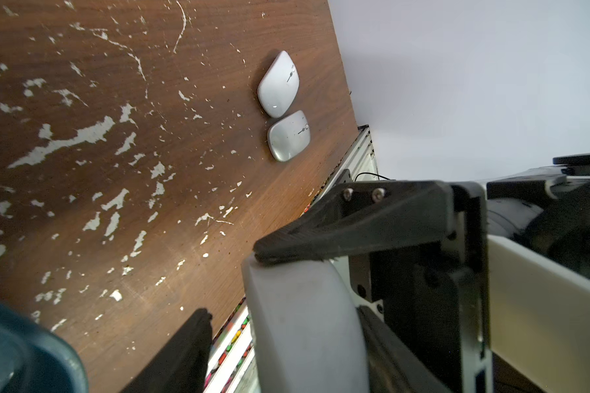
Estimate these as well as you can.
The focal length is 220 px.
* **fingers-to-white mice at [278, 86] vertical offset, gripper frame:** up: 7.4cm
* **the mouse at [289, 133] horizontal side vs hand:** right
* **gripper advance needed to reach the white mice at [278, 86]:** 28.9cm
* **the mouse at [289, 133] vertical offset from gripper line, tool frame:** up: 1.3cm
